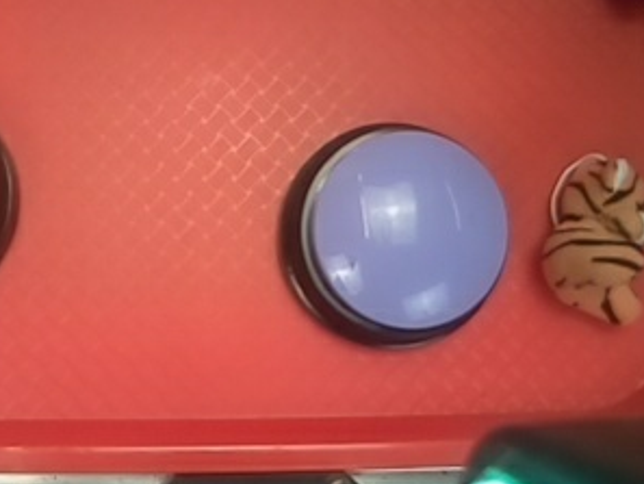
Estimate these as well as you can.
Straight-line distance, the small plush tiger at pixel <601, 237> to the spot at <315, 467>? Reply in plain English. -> The segment joining the small plush tiger at pixel <601, 237> and the spot at <315, 467> has a length of 5.7 inches.
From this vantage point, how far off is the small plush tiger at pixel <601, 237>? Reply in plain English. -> The small plush tiger at pixel <601, 237> has a depth from the camera of 11.8 inches.
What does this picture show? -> A round, domed button with a black base sits on a red tray, with a small tiger-striped toy to its right and the edges of other objects partly in view.
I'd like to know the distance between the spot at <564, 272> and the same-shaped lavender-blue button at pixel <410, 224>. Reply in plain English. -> The distance separating the spot at <564, 272> and the same-shaped lavender-blue button at pixel <410, 224> is roughly 3.0 inches.
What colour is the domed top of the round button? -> Lavender-blue
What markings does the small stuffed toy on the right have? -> It has dark stripes on its orange-brown body.
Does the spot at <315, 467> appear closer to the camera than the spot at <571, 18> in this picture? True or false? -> True
